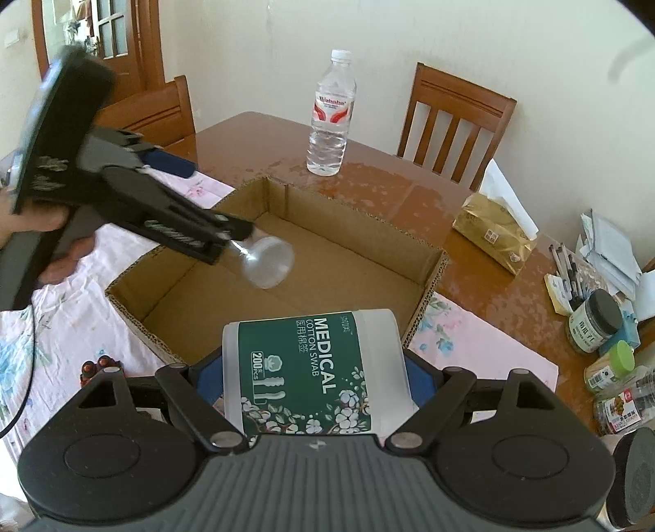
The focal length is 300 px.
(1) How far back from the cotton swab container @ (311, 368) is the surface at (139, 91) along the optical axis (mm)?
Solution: 1413
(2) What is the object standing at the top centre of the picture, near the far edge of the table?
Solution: It is a clear plastic water bottle with a white cap.
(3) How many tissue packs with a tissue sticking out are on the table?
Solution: There is one tissue pack with a tissue sticking out.
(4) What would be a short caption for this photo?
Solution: Robot grippers working at a cluttered dining table
